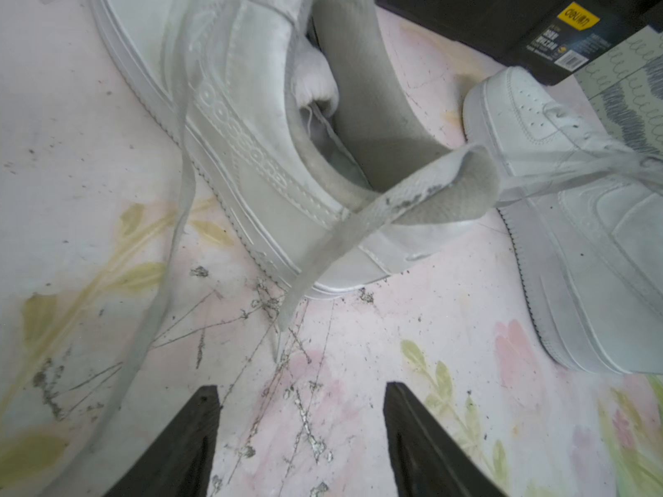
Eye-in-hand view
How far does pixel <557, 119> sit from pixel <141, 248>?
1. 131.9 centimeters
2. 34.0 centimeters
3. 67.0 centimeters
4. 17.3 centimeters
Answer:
2. 34.0 centimeters
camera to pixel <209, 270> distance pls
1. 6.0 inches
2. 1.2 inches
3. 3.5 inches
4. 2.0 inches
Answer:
1. 6.0 inches
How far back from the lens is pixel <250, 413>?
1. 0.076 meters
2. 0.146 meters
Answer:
2. 0.146 meters
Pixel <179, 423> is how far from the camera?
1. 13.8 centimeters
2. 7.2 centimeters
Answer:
2. 7.2 centimeters
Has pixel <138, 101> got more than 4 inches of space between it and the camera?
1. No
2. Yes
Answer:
2. Yes
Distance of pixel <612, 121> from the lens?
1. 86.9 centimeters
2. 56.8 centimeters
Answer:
2. 56.8 centimeters
